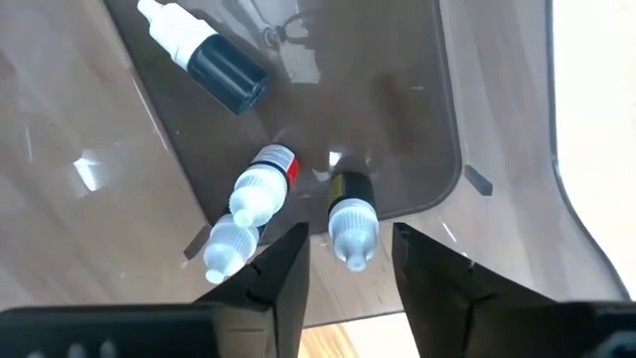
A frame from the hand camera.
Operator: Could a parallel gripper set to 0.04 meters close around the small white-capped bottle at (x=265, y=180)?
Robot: yes
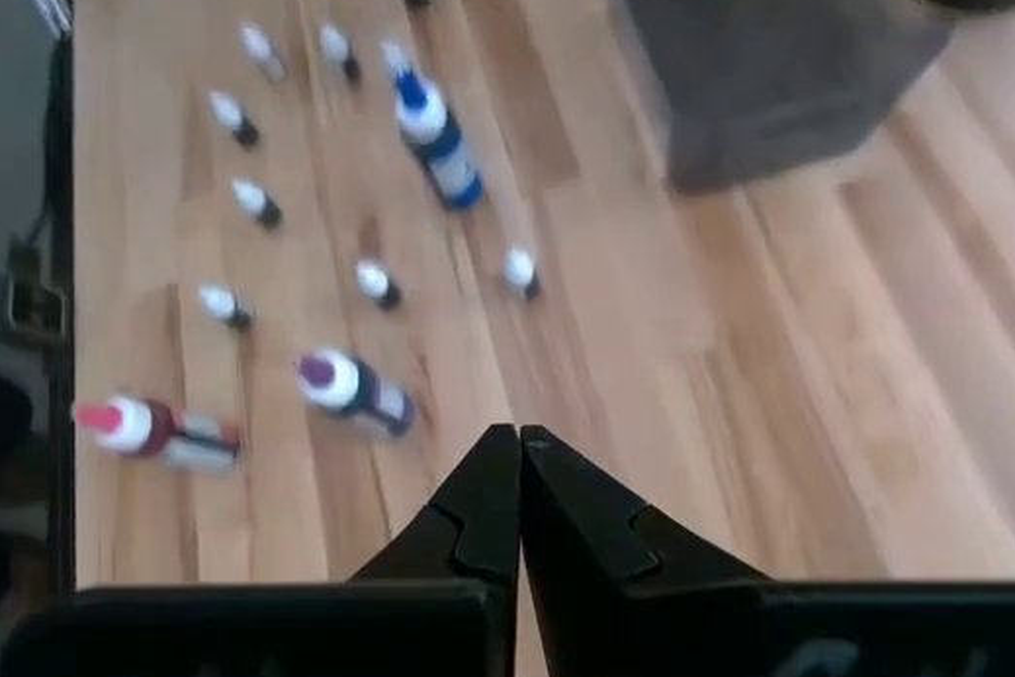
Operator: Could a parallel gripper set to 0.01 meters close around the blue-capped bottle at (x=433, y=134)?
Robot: no
